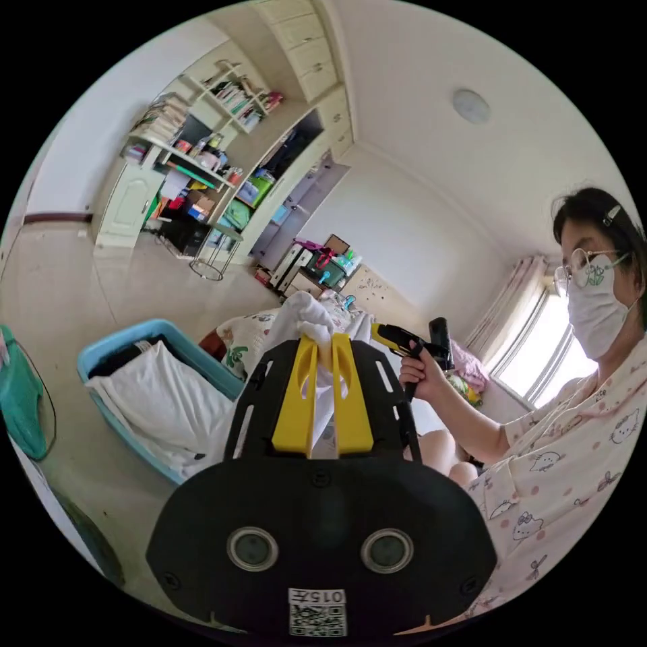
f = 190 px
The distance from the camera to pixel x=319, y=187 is 4.17 m.
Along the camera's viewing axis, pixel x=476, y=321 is 3.98 m out.
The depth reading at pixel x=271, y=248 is 4.64 m.
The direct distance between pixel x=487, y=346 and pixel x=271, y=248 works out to 5.64 m.
